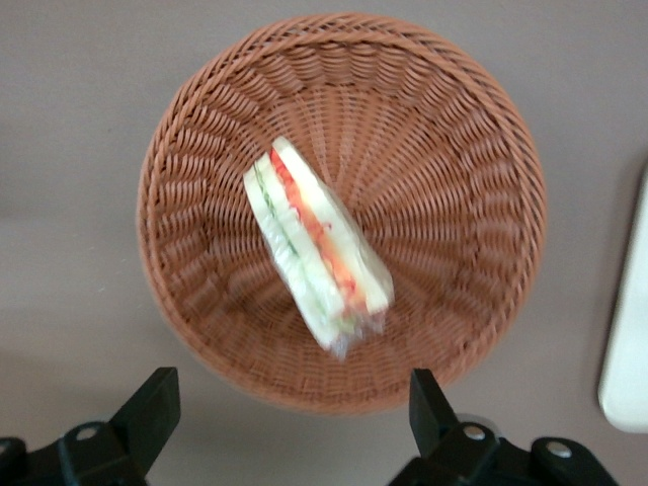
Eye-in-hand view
Prompt: Please report the distance between the lens and the basket at [475, 163].
Response: 29.6 centimeters.

Prompt: In the image from the wrist camera, what shift lines the gripper up on the basket at [475, 163]?
Response: Roughly 12.5 centimeters to the right and 9.3 centimeters up.

